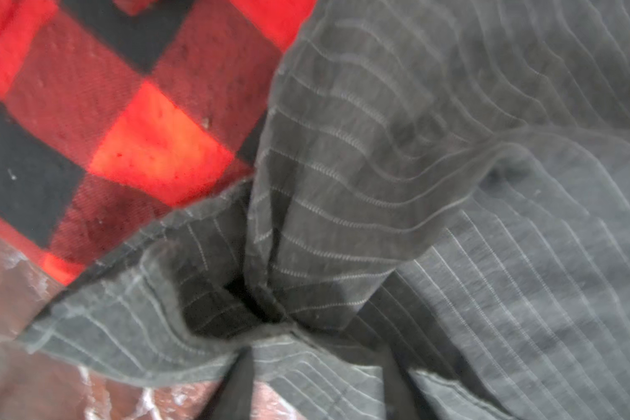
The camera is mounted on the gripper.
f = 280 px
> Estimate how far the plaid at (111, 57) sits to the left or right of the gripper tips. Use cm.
left 6.9
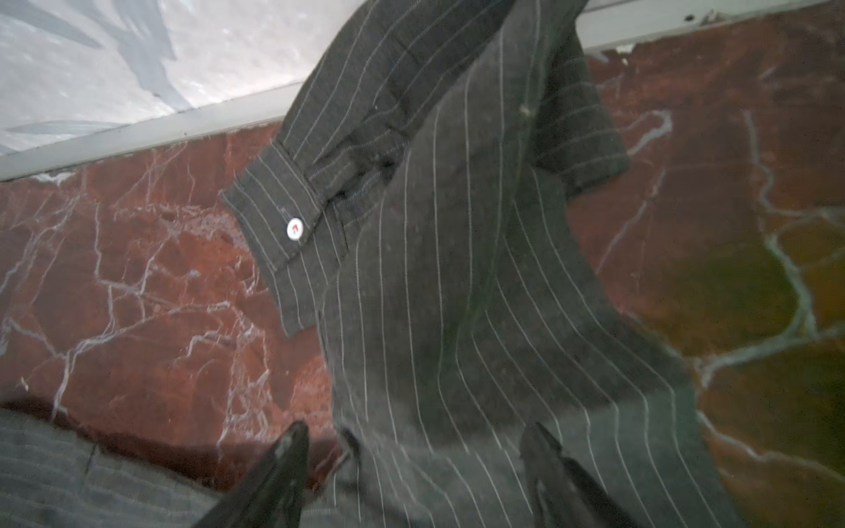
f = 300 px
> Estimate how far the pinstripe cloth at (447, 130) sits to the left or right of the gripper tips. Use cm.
right 1.4
